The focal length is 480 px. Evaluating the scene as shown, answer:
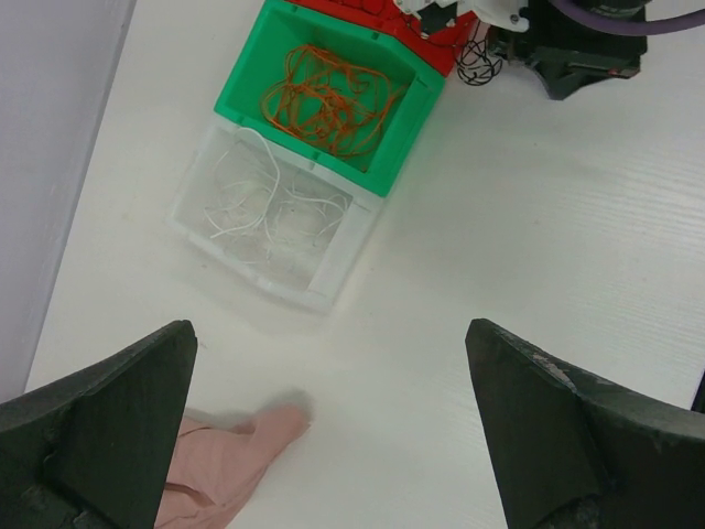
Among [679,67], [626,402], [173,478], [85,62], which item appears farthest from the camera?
[85,62]

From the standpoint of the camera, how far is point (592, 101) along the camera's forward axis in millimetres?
414

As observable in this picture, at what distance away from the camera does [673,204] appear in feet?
1.274

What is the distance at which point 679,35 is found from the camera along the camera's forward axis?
15.57 inches

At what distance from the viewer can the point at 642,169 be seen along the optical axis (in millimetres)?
397

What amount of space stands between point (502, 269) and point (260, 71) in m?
0.300

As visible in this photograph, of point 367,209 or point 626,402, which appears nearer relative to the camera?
point 626,402

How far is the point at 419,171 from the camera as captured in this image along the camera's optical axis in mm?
461

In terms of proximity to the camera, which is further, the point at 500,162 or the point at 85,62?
the point at 85,62

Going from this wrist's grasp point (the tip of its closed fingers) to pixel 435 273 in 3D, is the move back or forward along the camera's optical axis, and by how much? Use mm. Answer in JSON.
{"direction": "forward", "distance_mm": 300}

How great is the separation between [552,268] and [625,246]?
58 millimetres

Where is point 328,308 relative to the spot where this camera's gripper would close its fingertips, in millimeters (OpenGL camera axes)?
(-17, -25, -334)

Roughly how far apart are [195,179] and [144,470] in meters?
0.395

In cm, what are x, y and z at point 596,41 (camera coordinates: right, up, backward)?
(16.0, 14.6, -31.6)

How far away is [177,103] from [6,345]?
39.0 centimetres

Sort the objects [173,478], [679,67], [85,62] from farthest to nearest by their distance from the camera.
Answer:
1. [85,62]
2. [173,478]
3. [679,67]

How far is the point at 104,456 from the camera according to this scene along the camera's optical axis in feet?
0.287

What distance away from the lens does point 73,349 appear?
0.599m

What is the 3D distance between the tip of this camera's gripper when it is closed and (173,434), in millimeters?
54

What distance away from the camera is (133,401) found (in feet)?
0.330

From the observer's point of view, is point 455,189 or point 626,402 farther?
point 455,189

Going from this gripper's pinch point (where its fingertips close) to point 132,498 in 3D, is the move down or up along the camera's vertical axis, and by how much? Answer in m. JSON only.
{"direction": "down", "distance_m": 0.031}

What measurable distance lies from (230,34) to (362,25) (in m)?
0.218

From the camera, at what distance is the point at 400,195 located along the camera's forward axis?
0.466m

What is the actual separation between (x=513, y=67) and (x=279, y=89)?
228mm

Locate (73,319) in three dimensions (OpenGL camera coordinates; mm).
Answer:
(-364, -71, -603)

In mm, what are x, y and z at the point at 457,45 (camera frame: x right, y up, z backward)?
(93, 195, -426)
